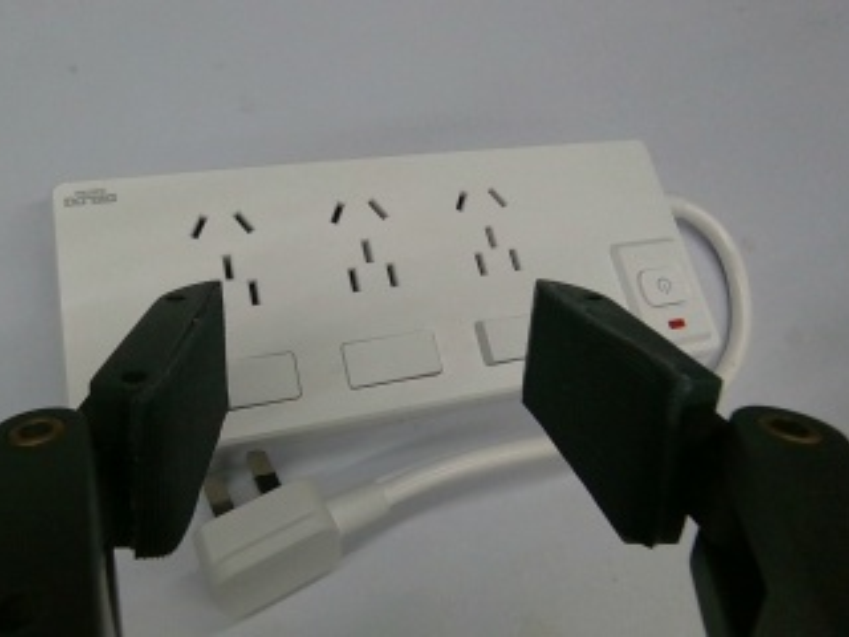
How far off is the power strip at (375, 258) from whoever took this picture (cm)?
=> around 18.1 centimetres
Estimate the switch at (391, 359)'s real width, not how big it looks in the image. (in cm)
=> around 1.3 centimetres
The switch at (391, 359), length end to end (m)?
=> around 0.029 metres
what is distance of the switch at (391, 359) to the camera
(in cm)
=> around 17.2 centimetres
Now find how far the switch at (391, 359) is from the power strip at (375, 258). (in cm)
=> around 3.2 centimetres
